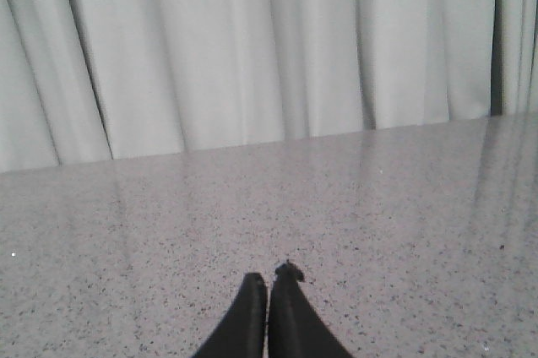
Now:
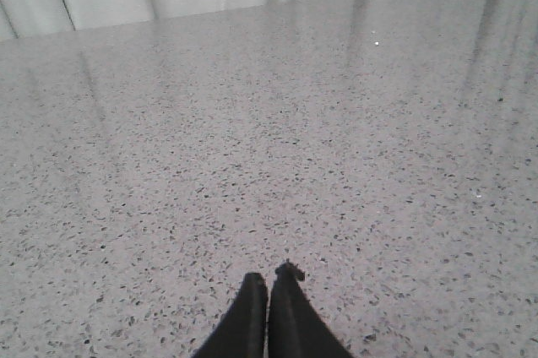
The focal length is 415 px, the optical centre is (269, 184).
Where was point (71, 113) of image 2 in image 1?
[106, 244]
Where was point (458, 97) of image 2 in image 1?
[462, 243]
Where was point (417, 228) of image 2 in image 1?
out of view
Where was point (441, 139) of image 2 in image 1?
[449, 287]
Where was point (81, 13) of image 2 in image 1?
[120, 145]
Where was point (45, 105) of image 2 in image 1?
[82, 235]
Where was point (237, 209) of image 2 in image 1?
hidden
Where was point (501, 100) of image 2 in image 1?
[503, 248]
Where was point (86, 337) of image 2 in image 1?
out of view
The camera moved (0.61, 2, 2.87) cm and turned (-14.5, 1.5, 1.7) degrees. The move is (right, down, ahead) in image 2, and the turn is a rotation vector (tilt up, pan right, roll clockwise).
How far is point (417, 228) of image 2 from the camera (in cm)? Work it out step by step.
Same point in image 1: out of view, so can't triangulate
Depth ≈ 19.2 cm
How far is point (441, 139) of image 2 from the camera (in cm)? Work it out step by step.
Same point in image 1: (449, 287)
Lens distortion: small
Corrected for the turn = (449, 287) rotated by (14.5, -1.5, -1.7) degrees = (433, 174)
Shift in y = 174 - 139 = 35 px
Pixels from centre = 174 - 184 = -10 px
Depth = (focal length · move down - pixels from centre · move ahead) / shift = (415 · 2 - (-10) · 2.87) / 35 = (830 - (-28.7)) / 35 = 858.7 / 35 = 24.5 cm
